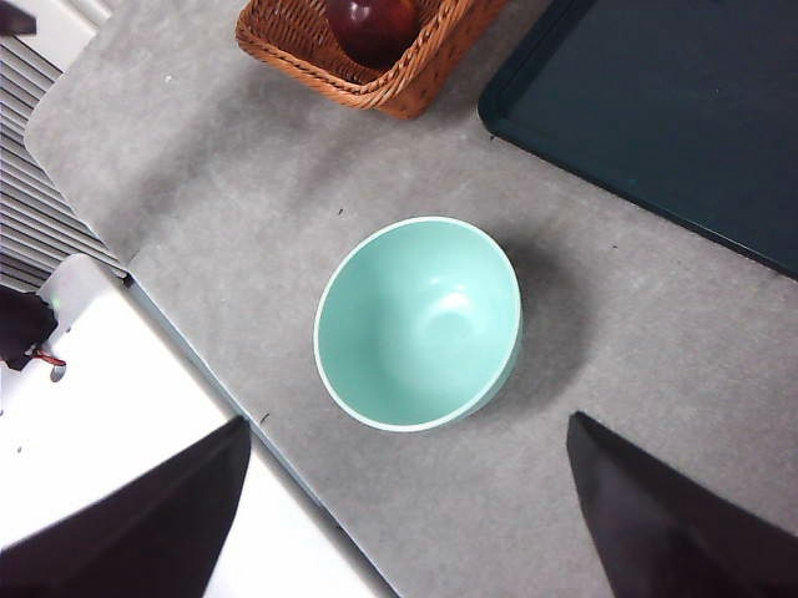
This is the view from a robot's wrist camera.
Input: If the robot picked up the bowl @ (417,330), would it need to carry it left or right to reach the dark tray @ (663,100)?
Output: right
Input: What 3D move in camera directions (left/right, up/down, forward/back) takes the bowl @ (417,330) to the position of the basket @ (287,34)? Use inches.
Output: left by 4.2; up by 9.4; forward by 4.6
Input: For the gripper to reach the dark tray @ (663,100), is the correct image-space direction down or up?
Output: up
